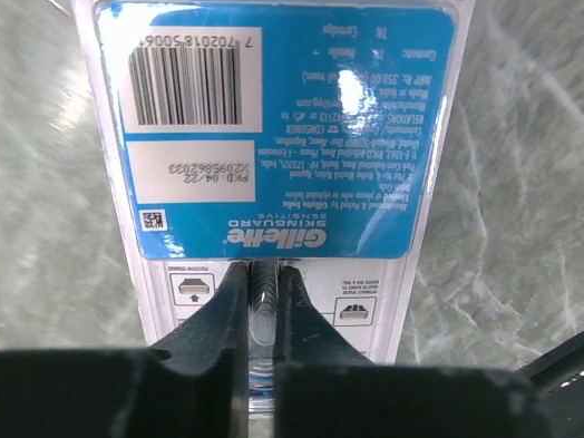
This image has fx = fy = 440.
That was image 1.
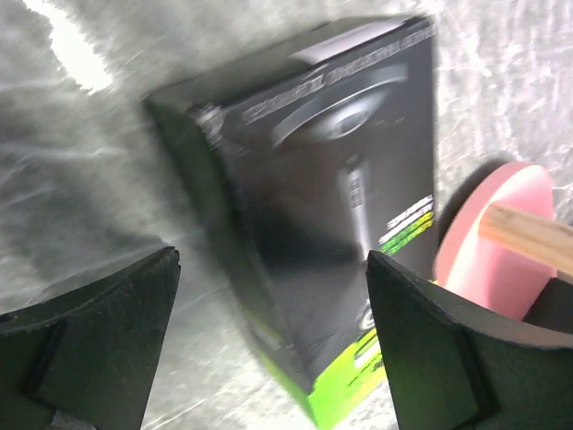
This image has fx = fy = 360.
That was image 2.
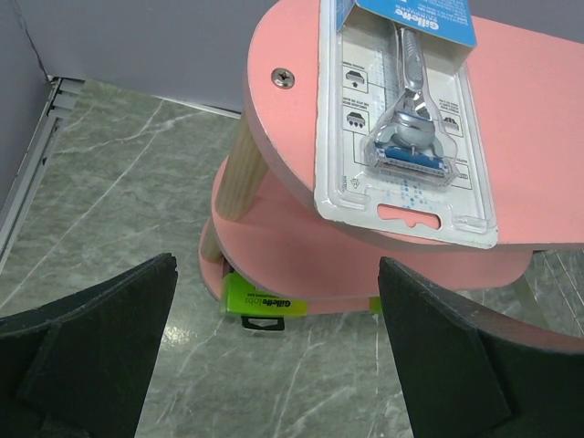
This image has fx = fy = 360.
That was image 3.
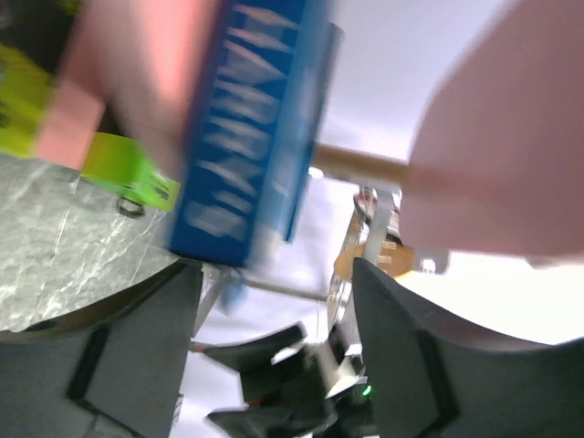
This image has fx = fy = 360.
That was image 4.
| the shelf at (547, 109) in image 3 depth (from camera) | 25.0 cm. |
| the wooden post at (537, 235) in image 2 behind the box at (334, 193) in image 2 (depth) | 12.2 cm. |
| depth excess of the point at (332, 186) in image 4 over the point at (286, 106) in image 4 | 87.6 cm. |
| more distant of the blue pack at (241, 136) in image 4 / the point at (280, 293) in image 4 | The point at (280, 293) in image 4. |
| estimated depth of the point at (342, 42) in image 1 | 10.0 cm. |
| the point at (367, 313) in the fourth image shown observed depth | 11.7 cm. |
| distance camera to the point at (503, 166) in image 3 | 21.2 cm. |
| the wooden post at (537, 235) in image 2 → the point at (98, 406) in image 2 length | 28.1 cm. |
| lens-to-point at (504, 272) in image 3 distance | 40.9 cm. |
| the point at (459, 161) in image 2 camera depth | 28.1 cm. |
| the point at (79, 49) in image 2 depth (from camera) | 11.7 cm. |
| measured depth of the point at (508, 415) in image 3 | 6.4 cm. |
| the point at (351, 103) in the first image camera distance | 10.7 cm. |
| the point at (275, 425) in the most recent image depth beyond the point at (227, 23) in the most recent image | 23.6 cm. |
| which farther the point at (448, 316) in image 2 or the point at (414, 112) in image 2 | The point at (414, 112) in image 2. |
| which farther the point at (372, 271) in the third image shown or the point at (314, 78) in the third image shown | The point at (372, 271) in the third image shown. |
